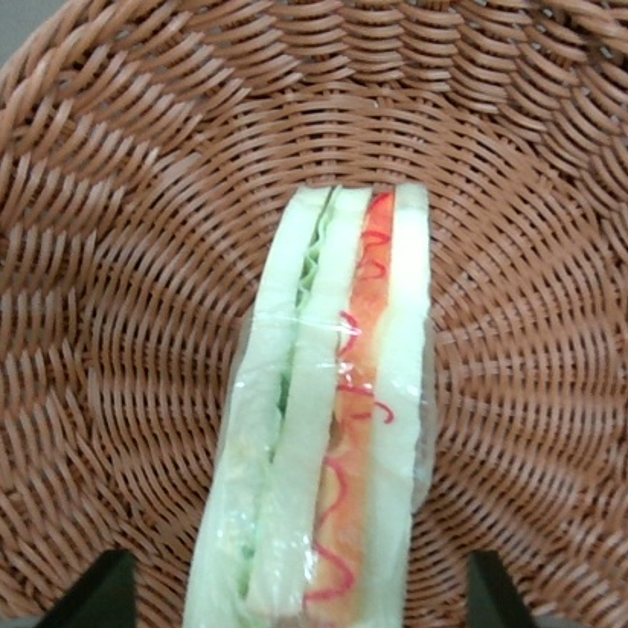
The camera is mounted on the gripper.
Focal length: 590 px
**Question:** Give the end-effector-frame move to the sandwich at x=314, y=456, all three parts. Answer in mm. A rough figure will do.
**Answer:** right 3 mm, up 35 mm, back 13 mm

